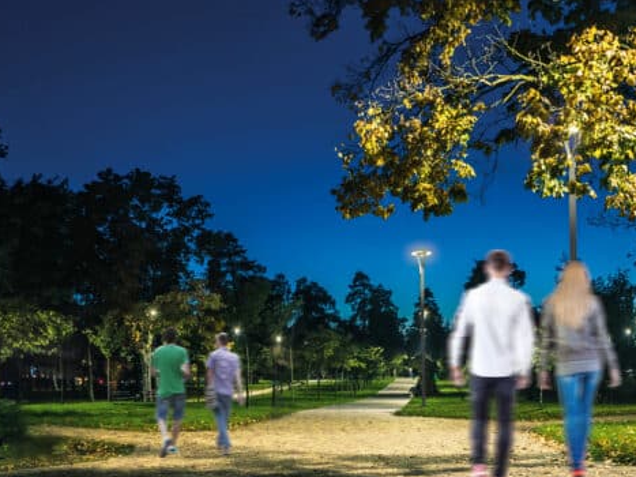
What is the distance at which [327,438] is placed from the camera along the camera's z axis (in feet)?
69.2

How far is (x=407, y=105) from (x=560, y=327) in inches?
185

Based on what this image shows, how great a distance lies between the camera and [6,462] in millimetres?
15525

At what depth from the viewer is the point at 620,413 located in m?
29.2

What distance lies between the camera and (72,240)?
113 feet

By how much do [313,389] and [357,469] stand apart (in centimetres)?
6610

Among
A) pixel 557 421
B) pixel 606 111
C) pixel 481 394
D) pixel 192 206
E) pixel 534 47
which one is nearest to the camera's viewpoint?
pixel 481 394

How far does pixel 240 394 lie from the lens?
15.2m

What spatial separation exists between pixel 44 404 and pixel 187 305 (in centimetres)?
1094

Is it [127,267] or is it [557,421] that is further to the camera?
[127,267]

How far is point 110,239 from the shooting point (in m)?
37.4

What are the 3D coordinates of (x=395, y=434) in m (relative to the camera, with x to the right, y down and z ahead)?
(1.83, 4.63, 22.27)

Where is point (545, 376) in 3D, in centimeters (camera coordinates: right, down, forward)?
(148, 90, 608)

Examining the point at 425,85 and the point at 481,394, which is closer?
the point at 481,394

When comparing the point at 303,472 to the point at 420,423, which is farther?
the point at 420,423

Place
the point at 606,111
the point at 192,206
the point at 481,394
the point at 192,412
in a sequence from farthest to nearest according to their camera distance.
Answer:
1. the point at 192,206
2. the point at 192,412
3. the point at 606,111
4. the point at 481,394

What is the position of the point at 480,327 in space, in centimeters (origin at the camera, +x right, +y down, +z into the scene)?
(113, 62, 655)

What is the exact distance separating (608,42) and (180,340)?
40909 millimetres

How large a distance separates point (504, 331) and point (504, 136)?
629cm

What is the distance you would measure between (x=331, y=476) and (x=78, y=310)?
30.1 metres

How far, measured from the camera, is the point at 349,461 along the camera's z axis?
1546 centimetres

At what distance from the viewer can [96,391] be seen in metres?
77.2

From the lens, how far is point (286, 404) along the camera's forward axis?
43436mm
